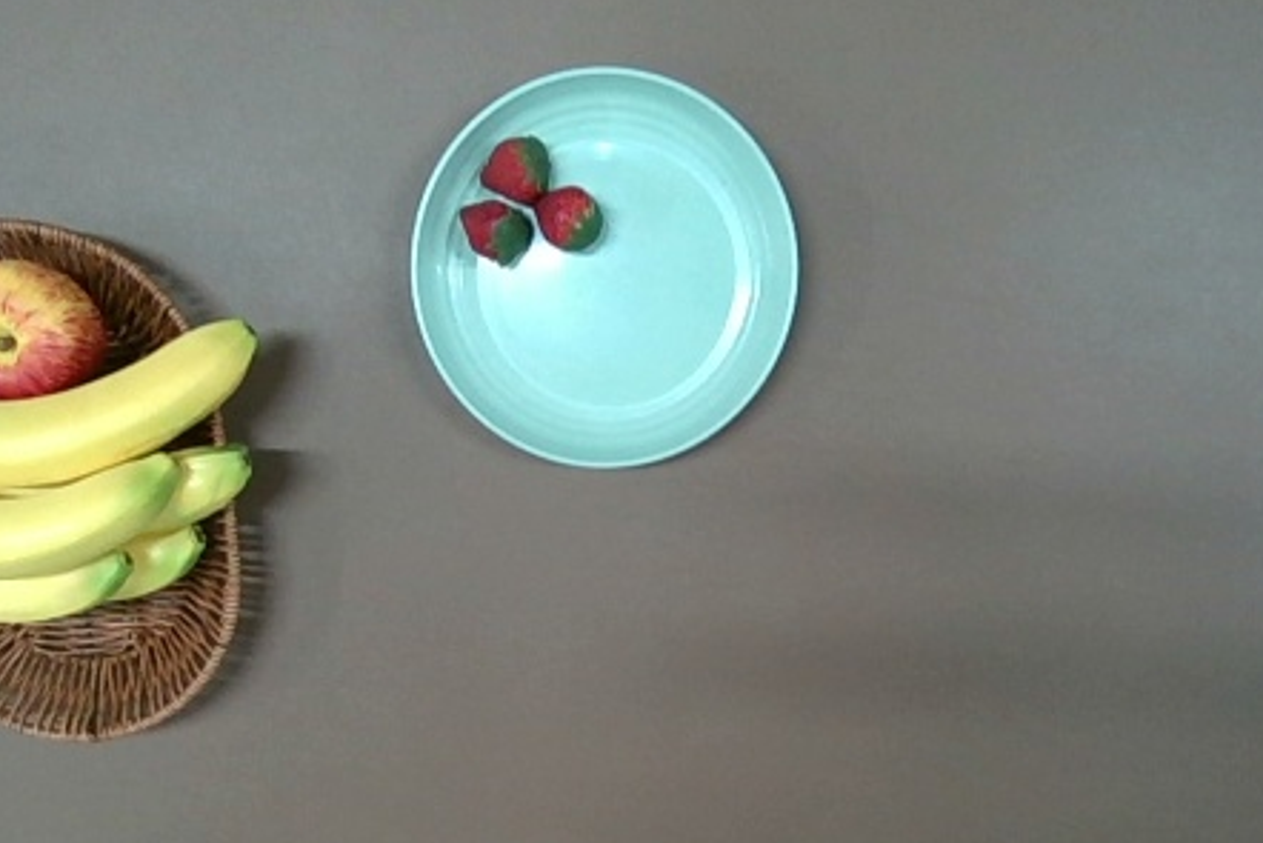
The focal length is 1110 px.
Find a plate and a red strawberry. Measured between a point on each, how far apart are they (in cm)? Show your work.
Plate: at (612, 355), depth ≈ 59.4 cm
Red strawberry: at (498, 232), depth ≈ 55.4 cm
Gap in the image plane ≈ 7.8 cm
Depth gap = 59.4 − 55.4 = 4.0 cm
Straight-line distance = √(gap in the image plane² + depth gap²) = √(7.8² + 4.0²) = 8.8 cm
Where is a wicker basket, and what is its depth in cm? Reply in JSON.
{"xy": [98, 675], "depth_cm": 63.2}
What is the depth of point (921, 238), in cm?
58.3
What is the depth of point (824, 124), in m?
0.571
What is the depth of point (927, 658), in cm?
63.6
